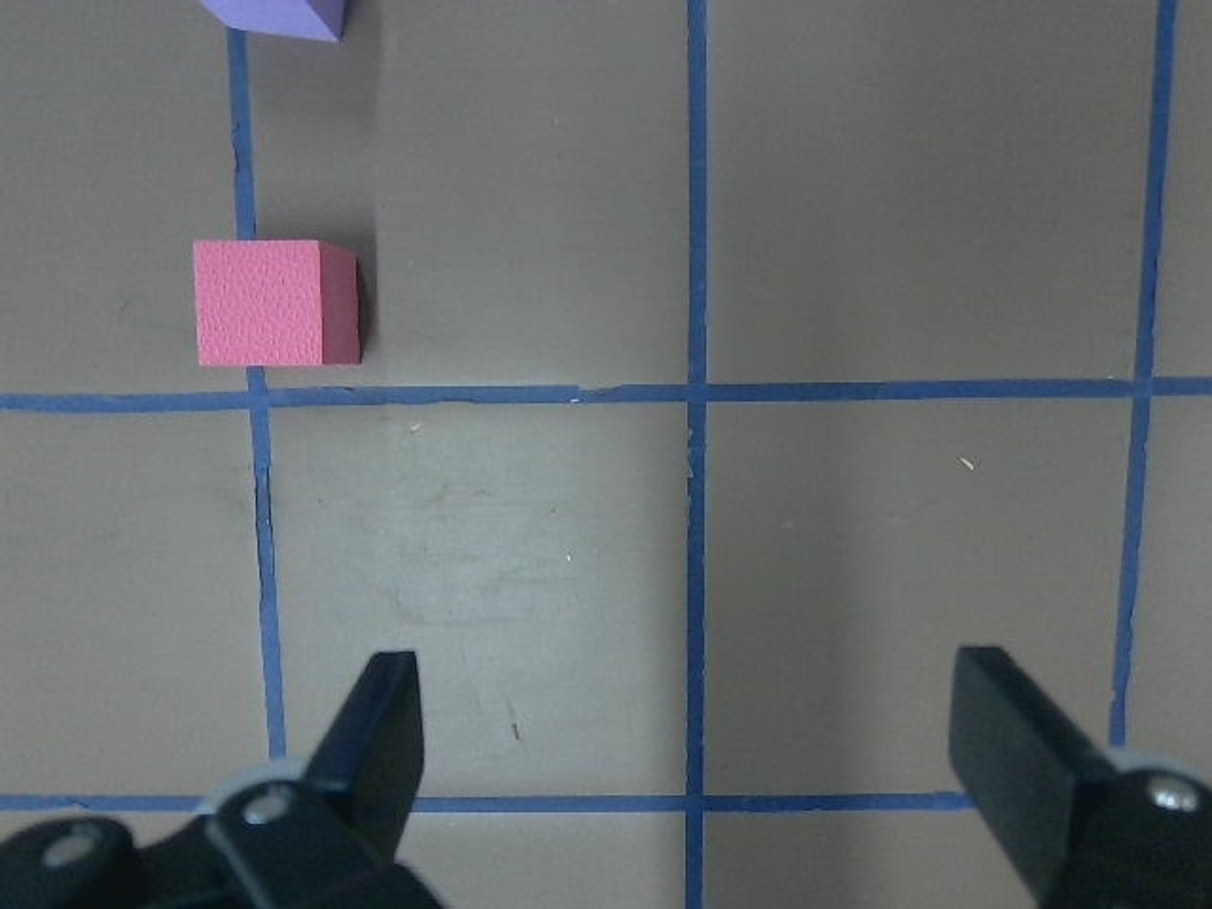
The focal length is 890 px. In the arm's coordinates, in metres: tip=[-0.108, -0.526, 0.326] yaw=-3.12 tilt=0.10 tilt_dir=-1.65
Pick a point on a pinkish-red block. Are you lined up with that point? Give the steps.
Pinkish-red block: at (275, 302)
Spot straight below the gripper: (651, 457)
Offset right in the picture ≈ -0.177 m
Offset up in the picture ≈ 0.085 m
Picture right, in the arm's axes = (cos(yaw), sin(yaw)) = (cos(-3.12), sin(-3.12)) = (-1.000, -0.022)
Picture up, in the arm's axes = (-sin(yaw), cos(yaw)) = (0.022, -1.000)
Move = offset right · picture right + offset up · picture up = -0.177 · (-1.000, -0.022) + 0.085 · (0.022, -1.000) = (0.179, -0.081) m
Target = tip + move = (-0.108, -0.526) + (0.179, -0.081) = (0.071, -0.607) m
Length of the move = √(0.179² + (-0.081)²) = 0.196 m
Lined up (within 0.02 m)? 0.196 ≥ 0.02, so no
